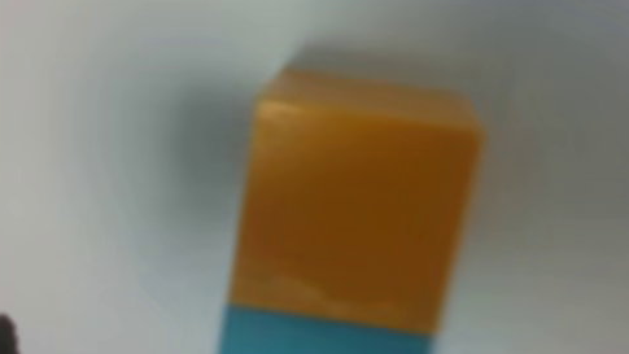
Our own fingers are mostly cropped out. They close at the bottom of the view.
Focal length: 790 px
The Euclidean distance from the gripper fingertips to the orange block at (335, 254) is 3 cm.
